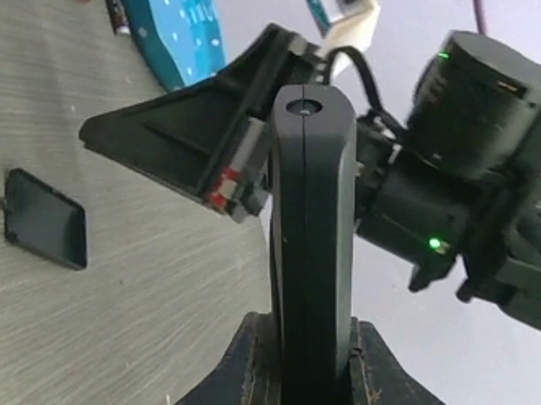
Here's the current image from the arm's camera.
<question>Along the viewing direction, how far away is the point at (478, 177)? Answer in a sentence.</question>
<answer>I'd estimate 306 mm.</answer>
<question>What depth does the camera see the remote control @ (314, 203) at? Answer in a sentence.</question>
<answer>It's roughly 94 mm from the lens.</answer>
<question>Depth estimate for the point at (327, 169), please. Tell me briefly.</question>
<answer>About 92 mm from the camera.</answer>
